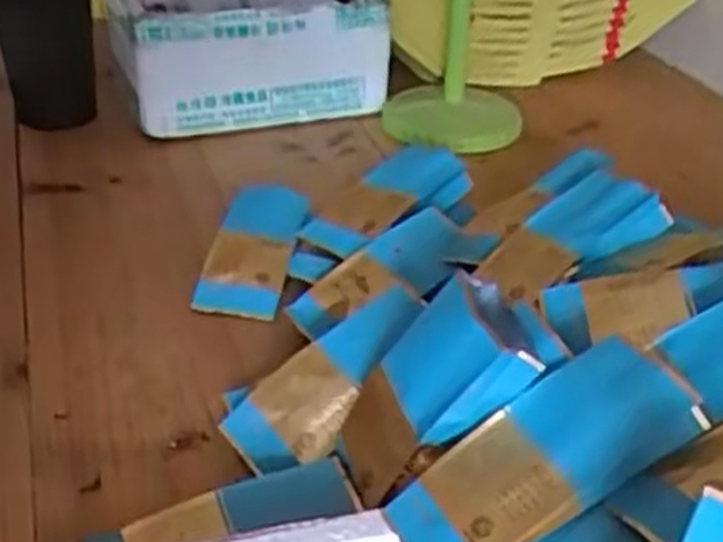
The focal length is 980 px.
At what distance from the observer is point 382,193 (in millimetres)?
674

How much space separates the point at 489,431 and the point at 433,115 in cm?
50.3

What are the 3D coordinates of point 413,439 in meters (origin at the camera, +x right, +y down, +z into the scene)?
(0.023, 0.074, 0.431)

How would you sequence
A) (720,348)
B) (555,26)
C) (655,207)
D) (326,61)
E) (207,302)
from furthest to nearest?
1. (555,26)
2. (326,61)
3. (207,302)
4. (655,207)
5. (720,348)

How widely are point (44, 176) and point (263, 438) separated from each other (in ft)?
1.142

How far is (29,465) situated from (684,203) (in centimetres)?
65.5

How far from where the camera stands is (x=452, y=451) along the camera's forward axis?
414 millimetres

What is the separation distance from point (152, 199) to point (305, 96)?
0.578ft

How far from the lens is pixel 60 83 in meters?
0.841

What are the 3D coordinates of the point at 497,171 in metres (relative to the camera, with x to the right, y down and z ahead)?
(0.116, -0.084, 0.840)

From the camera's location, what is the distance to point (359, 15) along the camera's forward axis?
821mm

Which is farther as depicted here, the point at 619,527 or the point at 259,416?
the point at 259,416

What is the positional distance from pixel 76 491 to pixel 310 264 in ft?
0.735

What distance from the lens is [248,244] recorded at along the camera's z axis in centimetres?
64.8

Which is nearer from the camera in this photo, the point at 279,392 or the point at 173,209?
the point at 279,392

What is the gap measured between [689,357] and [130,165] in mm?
455

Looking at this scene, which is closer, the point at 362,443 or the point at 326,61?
the point at 362,443

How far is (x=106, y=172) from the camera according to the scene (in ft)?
2.389

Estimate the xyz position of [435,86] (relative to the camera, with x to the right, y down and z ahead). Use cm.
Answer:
(6.6, -16.6, 88.7)

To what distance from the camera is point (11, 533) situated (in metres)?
0.465

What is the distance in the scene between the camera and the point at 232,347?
615mm

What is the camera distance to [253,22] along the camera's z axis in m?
0.787

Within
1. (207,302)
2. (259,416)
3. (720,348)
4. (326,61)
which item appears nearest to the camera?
(720,348)
